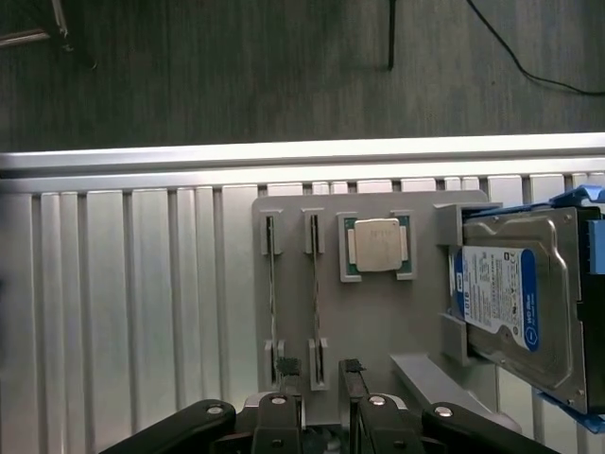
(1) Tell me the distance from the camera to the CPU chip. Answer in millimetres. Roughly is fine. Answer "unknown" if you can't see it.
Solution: 310 millimeters.
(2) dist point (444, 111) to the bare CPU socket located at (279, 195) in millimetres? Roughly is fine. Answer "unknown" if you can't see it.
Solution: unknown
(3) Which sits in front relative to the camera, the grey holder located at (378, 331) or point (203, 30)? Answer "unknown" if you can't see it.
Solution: The grey holder located at (378, 331).
